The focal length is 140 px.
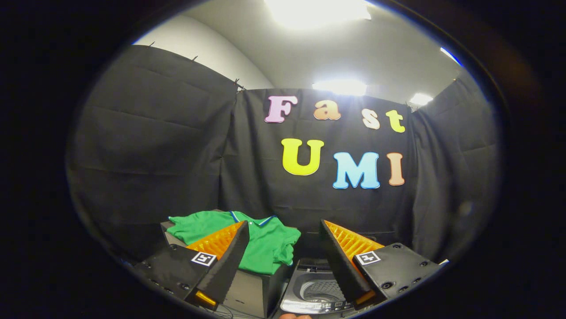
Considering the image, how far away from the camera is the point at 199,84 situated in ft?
2.662

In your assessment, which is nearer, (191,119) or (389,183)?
(191,119)

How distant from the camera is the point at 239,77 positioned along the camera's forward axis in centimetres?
134.7

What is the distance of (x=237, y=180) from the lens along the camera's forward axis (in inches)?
40.56

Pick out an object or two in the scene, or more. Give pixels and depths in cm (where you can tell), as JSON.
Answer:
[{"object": "grey box", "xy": [252, 290]}, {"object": "small grey top-loading washing machine", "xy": [316, 288]}, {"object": "green polo shirt", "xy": [265, 243], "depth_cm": 33.5}]

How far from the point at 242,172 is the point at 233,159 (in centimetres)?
14.0

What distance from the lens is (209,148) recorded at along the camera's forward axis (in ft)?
3.156

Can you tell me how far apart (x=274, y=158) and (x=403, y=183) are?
109.9cm

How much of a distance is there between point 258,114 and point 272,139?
282 millimetres

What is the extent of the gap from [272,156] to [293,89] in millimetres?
781

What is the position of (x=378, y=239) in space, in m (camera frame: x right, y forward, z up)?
(0.751, 0.851, -0.695)

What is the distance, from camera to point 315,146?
1.092 m

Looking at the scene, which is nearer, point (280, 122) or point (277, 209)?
point (277, 209)

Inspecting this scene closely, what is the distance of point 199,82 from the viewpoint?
804mm

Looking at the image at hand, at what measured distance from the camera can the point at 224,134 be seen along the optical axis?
1.078 meters

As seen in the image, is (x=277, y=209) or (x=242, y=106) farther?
(x=242, y=106)

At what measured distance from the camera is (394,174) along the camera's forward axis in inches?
36.42

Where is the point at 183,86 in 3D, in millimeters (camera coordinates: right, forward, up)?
(-745, 683, 654)
